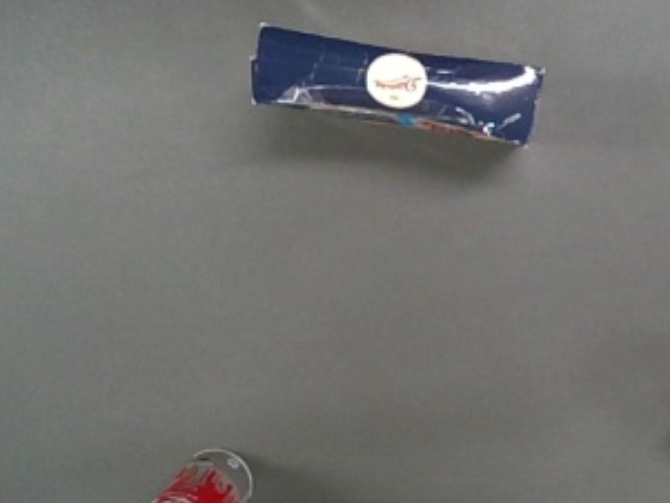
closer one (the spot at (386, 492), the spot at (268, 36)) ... The spot at (268, 36).
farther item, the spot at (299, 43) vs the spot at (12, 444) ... The spot at (12, 444).
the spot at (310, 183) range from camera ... 60.0 cm.
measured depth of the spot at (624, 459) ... 58.9 cm.
